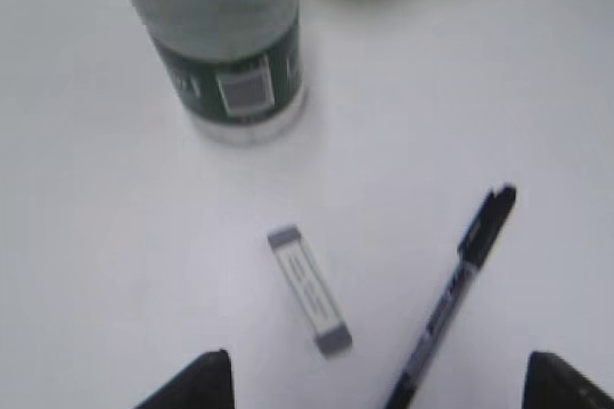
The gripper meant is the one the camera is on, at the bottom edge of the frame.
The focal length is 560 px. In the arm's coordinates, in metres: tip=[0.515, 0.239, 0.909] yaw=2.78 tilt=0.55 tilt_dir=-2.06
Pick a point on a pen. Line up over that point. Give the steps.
Pen: pixel (480, 238)
Going straight down, the gripper lands at: (346, 365)
Gap right in the image ≈ 0.061 m
Gap up in the image ≈ 0.058 m
Image right, in the arm's axes = (cos(yaw), sin(yaw)) = (cos(2.78), sin(2.78)) = (-0.935, 0.354)
Image up, in the arm's axes = (-sin(yaw), cos(yaw)) = (-0.354, -0.935)
Move = gap right · image right + gap up · image up = 0.061 · (-0.935, 0.354) + 0.058 · (-0.354, -0.935) = (-0.078, -0.033) m
Target = tip + move = (0.515, 0.239) + (-0.078, -0.033) = (0.437, 0.206) m
Distance to move = √((-0.078)² + (-0.033)²) = 0.085 m
Lined up before the move (within 0.02 m)? 0.085 ≥ 0.02, so no
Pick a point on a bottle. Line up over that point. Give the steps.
Bottle: pixel (226, 42)
Going straight down, the gripper lands at: (346, 365)
Gap right in the image ≈ -0.047 m
Gap up in the image ≈ 0.114 m
Image right, in the arm's axes = (cos(yaw), sin(yaw)) = (cos(2.78), sin(2.78)) = (-0.935, 0.354)
Image up, in the arm's axes = (-sin(yaw), cos(yaw)) = (-0.354, -0.935)
Move = gap right · image right + gap up · image up = -0.047 · (-0.935, 0.354) + 0.114 · (-0.354, -0.935) = (0.004, -0.123) m
Target = tip + move = (0.515, 0.239) + (0.004, -0.123) = (0.519, 0.116) m
Distance to move = √(0.004² + (-0.123)²) = 0.123 m
Lined up before the move (within 0.02 m)? 0.123 ≥ 0.02, so no
